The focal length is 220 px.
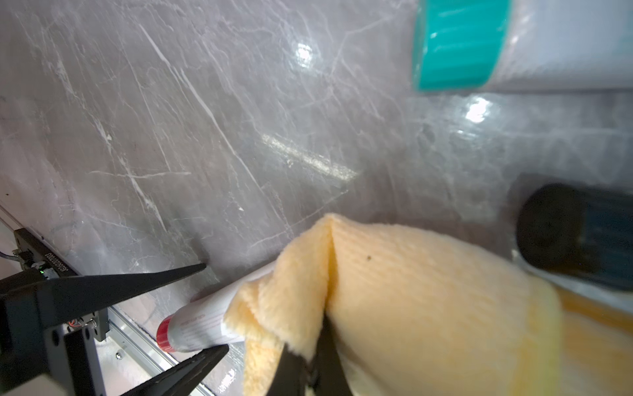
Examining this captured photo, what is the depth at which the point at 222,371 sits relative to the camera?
0.206 meters

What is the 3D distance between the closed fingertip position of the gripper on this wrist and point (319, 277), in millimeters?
29

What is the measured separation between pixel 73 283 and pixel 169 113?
0.343ft

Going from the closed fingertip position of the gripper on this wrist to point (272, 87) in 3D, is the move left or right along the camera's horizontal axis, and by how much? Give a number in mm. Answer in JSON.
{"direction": "left", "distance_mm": 20}

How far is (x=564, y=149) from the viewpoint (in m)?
0.078

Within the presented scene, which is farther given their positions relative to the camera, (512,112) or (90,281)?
(90,281)

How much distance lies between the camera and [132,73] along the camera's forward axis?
0.154m

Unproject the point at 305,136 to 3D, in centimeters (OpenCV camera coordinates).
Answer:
(-0.2, -2.8, 11.5)

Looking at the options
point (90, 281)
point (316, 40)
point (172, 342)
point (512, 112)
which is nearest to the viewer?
point (512, 112)

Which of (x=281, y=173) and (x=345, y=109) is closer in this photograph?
(x=345, y=109)

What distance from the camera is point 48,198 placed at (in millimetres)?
262

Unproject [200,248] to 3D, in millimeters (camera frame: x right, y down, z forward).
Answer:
(-85, 39, 172)

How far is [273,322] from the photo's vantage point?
73 mm

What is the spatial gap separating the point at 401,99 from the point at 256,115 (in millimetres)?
74

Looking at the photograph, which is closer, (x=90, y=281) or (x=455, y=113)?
(x=455, y=113)

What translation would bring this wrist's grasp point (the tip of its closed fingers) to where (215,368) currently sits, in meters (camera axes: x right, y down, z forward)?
(-0.090, 0.103, 0.114)

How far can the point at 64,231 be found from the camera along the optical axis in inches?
10.59

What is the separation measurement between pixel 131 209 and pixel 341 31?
214 millimetres

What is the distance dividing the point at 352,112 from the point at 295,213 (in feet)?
0.196

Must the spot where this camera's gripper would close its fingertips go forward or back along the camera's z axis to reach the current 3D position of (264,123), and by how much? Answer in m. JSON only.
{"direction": "forward", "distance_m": 0.027}

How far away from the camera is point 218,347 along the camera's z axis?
0.152 metres

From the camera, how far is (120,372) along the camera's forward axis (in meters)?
0.312

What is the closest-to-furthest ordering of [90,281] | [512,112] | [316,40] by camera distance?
[512,112] → [316,40] → [90,281]

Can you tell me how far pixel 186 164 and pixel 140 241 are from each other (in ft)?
0.341

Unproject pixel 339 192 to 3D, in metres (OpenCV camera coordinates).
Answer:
(0.015, -0.001, 0.115)

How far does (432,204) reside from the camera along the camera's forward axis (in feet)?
0.324

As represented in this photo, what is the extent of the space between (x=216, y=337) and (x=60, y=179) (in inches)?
9.77
